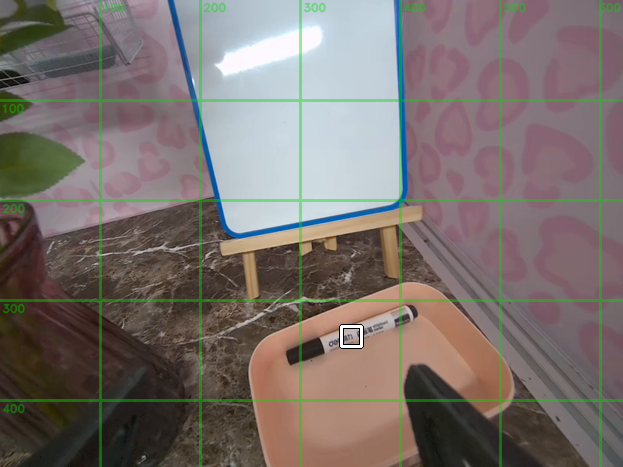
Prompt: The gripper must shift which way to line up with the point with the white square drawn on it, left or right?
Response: Right

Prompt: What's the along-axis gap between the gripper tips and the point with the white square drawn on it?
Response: Approximately 13.6 centimetres

